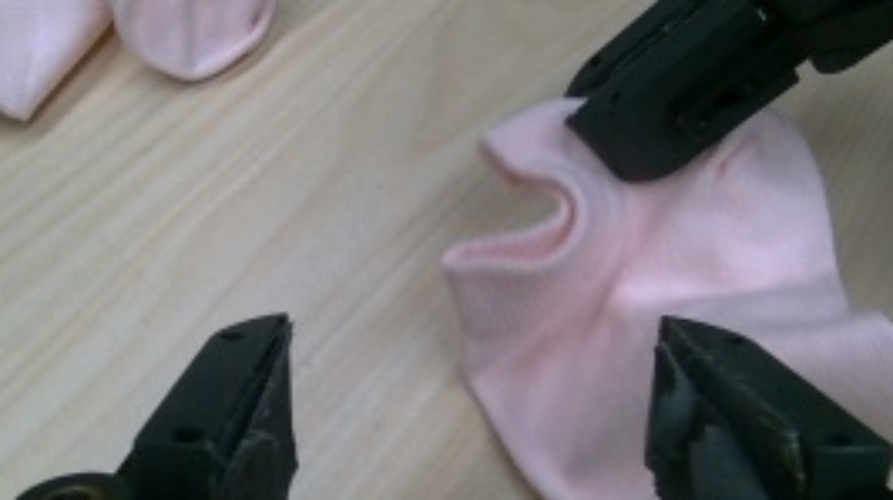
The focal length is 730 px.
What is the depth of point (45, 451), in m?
0.156
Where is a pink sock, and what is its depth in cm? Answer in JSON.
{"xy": [703, 243], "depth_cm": 15.8}
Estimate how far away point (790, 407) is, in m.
0.074
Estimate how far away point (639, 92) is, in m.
0.140
